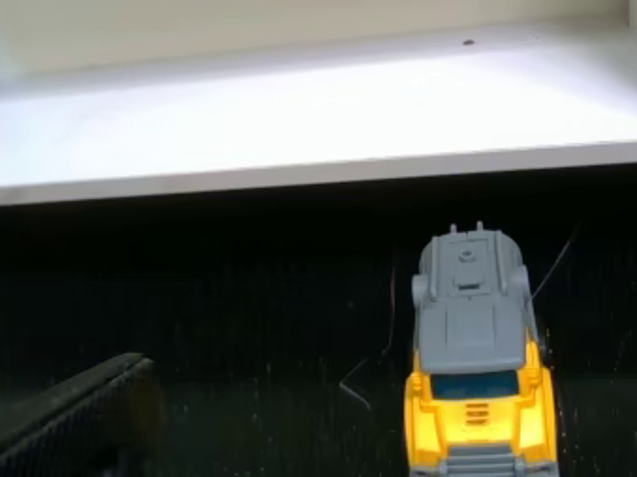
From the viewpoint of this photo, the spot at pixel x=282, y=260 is 406 mm away.
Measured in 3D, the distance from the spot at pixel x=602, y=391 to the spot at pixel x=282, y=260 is 215 mm.
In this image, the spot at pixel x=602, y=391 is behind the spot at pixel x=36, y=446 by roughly 183 mm.
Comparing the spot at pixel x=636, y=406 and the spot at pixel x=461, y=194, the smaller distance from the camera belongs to the spot at pixel x=636, y=406.
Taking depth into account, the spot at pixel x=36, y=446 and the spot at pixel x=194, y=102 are 359 mm apart.
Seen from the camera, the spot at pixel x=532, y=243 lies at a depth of 362 mm.
